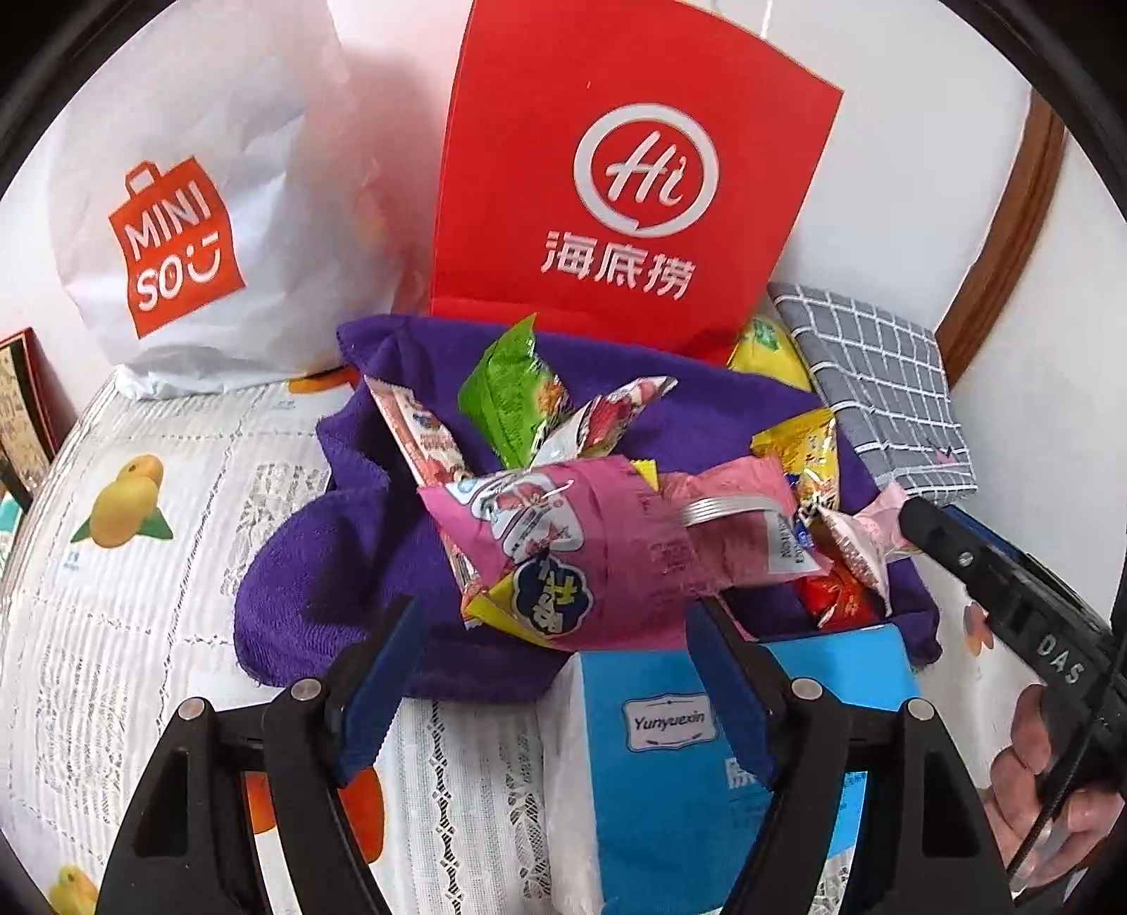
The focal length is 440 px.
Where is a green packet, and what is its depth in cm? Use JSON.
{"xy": [514, 398], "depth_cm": 20.2}
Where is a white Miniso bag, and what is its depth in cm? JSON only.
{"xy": [217, 262], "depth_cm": 15.0}
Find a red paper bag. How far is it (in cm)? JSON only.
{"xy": [632, 150], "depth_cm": 18.0}
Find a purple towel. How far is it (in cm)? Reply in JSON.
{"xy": [361, 545], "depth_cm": 15.9}
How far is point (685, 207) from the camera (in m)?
0.209
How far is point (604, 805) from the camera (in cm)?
8.7
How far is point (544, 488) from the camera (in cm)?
13.6
